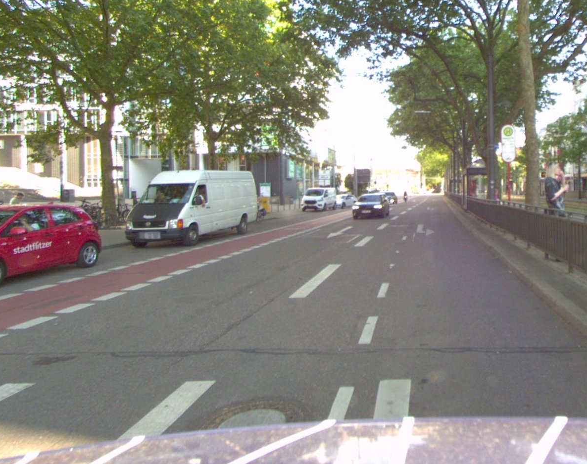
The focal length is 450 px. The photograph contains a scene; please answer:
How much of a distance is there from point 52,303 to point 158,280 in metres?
1.92

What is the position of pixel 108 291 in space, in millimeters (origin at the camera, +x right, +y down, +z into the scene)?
(-3148, 1029, 9473)

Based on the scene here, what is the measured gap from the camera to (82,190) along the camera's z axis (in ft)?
214

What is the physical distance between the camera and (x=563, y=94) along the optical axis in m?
36.6

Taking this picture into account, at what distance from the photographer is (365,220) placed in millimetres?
25376

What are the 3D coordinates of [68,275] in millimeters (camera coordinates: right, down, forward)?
(-4695, 884, 11705)

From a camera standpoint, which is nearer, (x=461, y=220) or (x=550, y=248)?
(x=550, y=248)

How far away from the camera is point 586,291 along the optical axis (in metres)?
5.70

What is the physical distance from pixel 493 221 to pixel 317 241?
19.5ft

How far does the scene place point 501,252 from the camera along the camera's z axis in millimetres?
9637

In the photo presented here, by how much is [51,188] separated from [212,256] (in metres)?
55.3

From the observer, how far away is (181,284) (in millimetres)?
9523

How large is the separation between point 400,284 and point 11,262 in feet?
23.4

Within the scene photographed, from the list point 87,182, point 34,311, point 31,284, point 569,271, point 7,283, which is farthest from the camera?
point 87,182

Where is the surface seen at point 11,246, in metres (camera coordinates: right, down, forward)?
(-4.92, 0.21, 9.96)

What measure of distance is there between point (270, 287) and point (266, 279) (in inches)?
36.3

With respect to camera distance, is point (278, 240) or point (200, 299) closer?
point (200, 299)

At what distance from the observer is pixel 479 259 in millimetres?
9759

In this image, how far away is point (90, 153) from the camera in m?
72.5

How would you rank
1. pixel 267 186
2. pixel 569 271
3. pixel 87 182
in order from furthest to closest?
pixel 87 182
pixel 267 186
pixel 569 271

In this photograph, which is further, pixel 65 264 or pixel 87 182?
pixel 87 182

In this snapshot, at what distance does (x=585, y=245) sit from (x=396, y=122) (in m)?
38.9

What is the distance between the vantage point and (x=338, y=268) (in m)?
10.0
